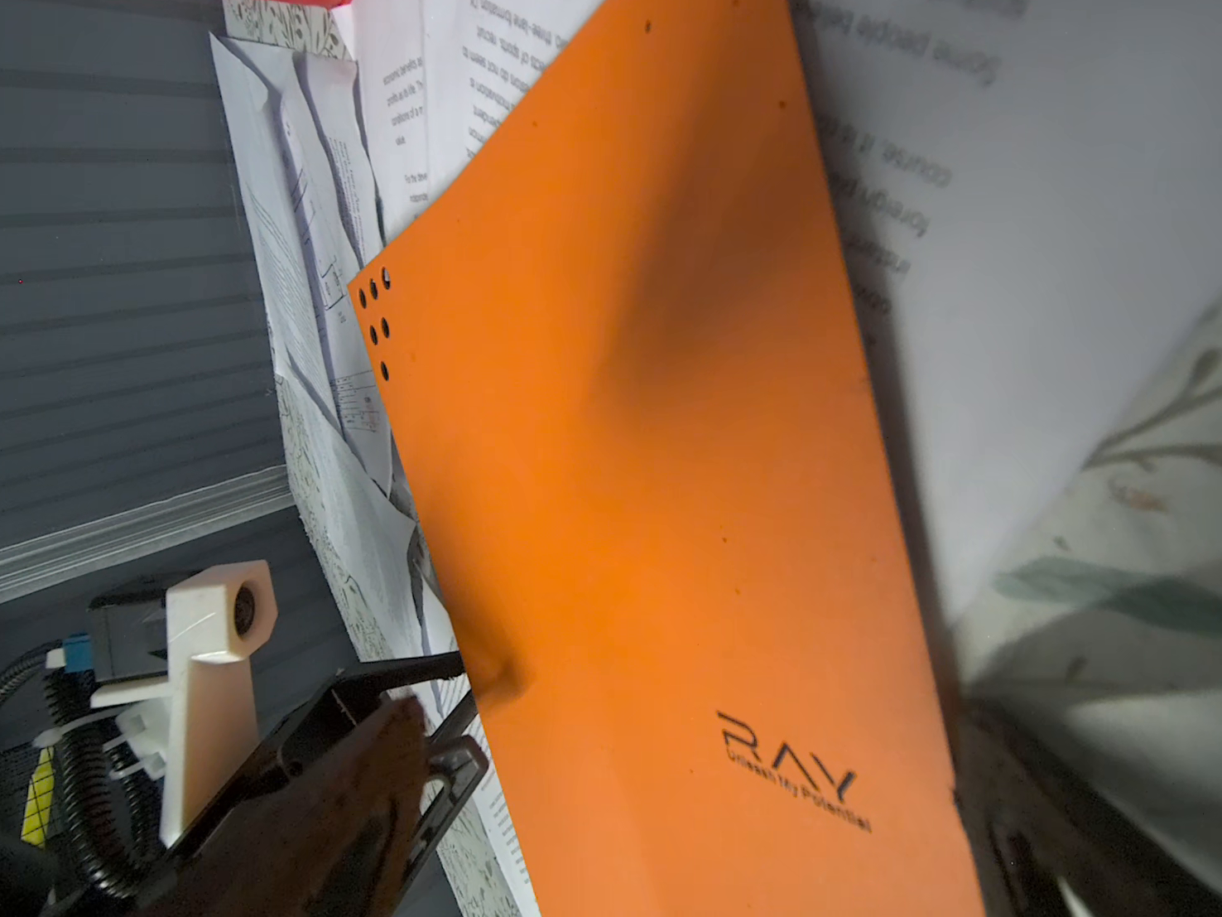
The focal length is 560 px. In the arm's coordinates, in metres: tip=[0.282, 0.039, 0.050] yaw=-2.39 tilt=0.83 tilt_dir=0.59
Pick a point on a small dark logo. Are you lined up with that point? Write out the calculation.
Small dark logo: pixel (805, 780)
Going straight down, the gripper lands at: (803, 634)
Offset right in the picture ≈ 0.003 m
Offset up in the picture ≈ -0.037 m
Picture right, in the arm's axes = (cos(yaw), sin(yaw)) = (cos(-2.39), sin(-2.39)) = (-0.731, -0.683)
Picture up, in the arm's axes = (-sin(yaw), cos(yaw)) = (0.683, -0.731)
Move = offset right × picture right + offset up × picture up = 0.003 × (-0.731, -0.683) + (-0.037) × (0.683, -0.731) = (-0.027, 0.025) m
New position = tip + move = (0.282, 0.039) + (-0.027, 0.025) = (0.255, 0.064) m
Length of the move = √((-0.027)² + 0.025²) = 0.037 m
Lined up (within 0.02 m)? 0.037 ≥ 0.02, so no
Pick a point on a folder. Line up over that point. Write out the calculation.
Folder: pixel (607, 311)
Going straight down, the gripper lands at: (803, 634)
Offset right in the picture ≈ -0.059 m
Offset up in the picture ≈ 0.055 m
Picture right, in the arm's axes = (cos(yaw), sin(yaw)) = (cos(-2.39), sin(-2.39)) = (-0.731, -0.683)
Picture up, in the arm's axes = (-sin(yaw), cos(yaw)) = (0.683, -0.731)
Move = offset right × picture right + offset up × picture up = -0.059 × (-0.731, -0.683) + 0.055 × (0.683, -0.731) = (0.081, 0.000) m
New position = tip + move = (0.282, 0.039) + (0.081, 0.000) = (0.363, 0.039) m
Length of the move = √(0.081² + 0.000²) = 0.081 m
Lined up already (within 0.02 m)? 0.081 ≥ 0.02, so no
